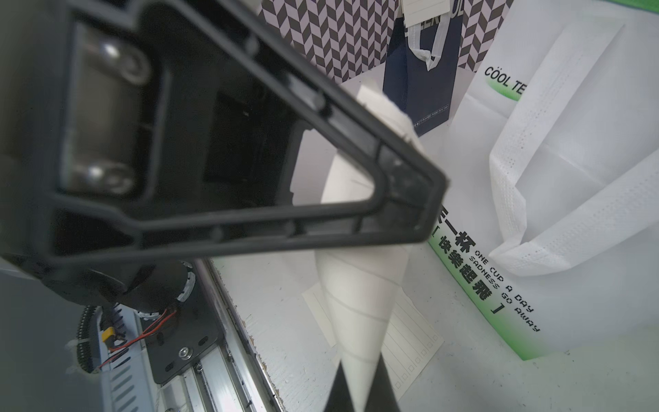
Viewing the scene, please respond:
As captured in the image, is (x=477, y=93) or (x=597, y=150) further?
(x=477, y=93)

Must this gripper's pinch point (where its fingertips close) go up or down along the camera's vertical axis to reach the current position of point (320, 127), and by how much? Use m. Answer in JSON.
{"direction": "up", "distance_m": 0.069}

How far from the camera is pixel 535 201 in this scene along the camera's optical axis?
0.17 metres

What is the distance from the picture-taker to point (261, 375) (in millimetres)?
241

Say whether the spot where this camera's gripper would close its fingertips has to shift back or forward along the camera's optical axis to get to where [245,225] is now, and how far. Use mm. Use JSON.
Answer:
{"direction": "back", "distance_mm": 38}

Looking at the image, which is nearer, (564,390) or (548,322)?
(548,322)

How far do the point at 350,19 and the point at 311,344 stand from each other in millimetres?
625

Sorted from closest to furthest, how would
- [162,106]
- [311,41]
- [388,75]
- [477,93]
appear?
[162,106] < [477,93] < [388,75] < [311,41]

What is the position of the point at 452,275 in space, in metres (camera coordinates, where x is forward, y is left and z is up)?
(0.288, -0.135, -0.072)

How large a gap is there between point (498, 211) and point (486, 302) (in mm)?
122

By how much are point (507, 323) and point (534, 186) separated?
14.3cm

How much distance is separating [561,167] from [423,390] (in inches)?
8.53

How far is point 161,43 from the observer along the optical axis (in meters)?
0.05

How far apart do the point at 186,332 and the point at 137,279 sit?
0.08 metres

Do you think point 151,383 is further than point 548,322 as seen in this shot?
Yes

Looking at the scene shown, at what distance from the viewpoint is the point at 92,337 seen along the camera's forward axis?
27.3 cm

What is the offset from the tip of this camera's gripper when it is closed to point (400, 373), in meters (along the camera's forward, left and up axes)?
(0.141, -0.051, -0.101)

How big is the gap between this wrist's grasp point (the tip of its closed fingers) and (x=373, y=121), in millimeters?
83

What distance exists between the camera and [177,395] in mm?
234

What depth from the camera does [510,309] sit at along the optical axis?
0.22m

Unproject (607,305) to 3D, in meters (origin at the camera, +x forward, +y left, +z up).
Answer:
(0.155, -0.178, -0.058)

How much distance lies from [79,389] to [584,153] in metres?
0.49

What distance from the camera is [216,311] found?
278 millimetres

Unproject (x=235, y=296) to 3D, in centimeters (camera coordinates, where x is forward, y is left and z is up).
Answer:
(28.5, 13.7, -9.6)

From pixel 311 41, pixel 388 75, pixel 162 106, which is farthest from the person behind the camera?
pixel 311 41

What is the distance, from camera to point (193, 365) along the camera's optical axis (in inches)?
9.87

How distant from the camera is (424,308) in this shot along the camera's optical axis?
27.1cm
